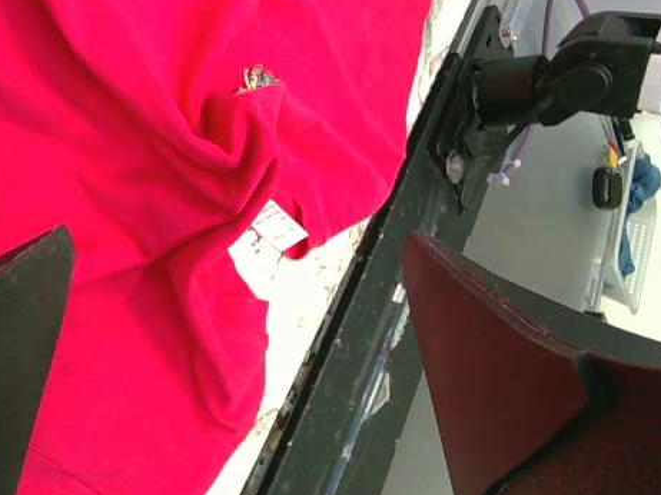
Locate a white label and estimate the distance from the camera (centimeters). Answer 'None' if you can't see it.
(279, 229), 29 centimetres

